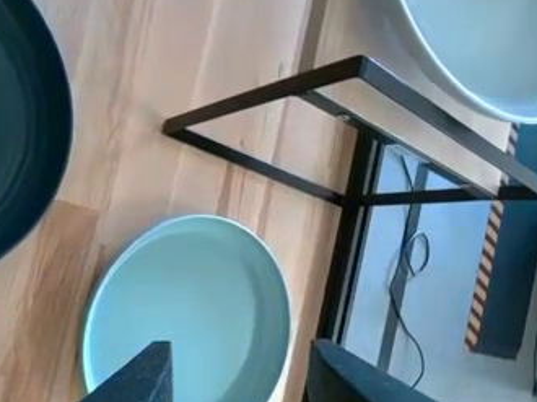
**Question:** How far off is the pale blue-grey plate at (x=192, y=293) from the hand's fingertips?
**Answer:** 30.6 centimetres.

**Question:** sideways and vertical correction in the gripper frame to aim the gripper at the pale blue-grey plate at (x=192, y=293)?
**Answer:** Left by 1.4 centimetres, then down by 10.6 centimetres.

